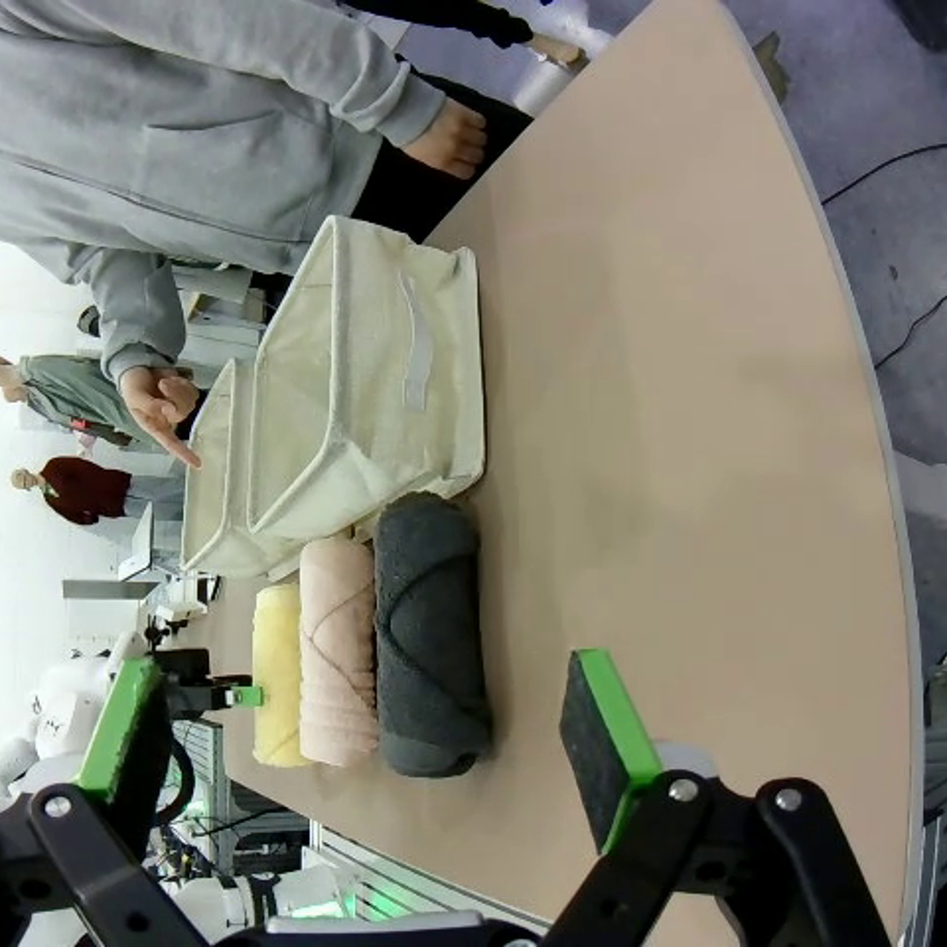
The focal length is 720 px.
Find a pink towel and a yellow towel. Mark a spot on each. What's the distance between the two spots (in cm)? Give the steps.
Pink towel: at (340, 734), depth ≈ 63.1 cm
Yellow towel: at (279, 659), depth ≈ 79.1 cm
Offset in the image plane ≈ 8.4 cm
Depth offset = 79.1 − 63.1 = 16.0 cm
Straight-line distance = √(offset in the image plane² + depth offset²) = √(8.4² + 16.0²) = 18.1 cm
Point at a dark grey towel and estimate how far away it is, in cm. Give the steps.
Pixel: (431, 685)
Edge pixels: (419, 493), (438, 775)
Apparent span = √((438 − 419)² + (775 − 493)²) = 283 px
Real span ≈ 20.6 cm
Depth = focal length × real span ÷ apparent span = 720 × 20.6 ÷ 283 = 52.4 cm
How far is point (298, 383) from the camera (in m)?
0.80
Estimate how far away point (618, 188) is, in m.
0.44
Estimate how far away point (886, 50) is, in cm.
94.3
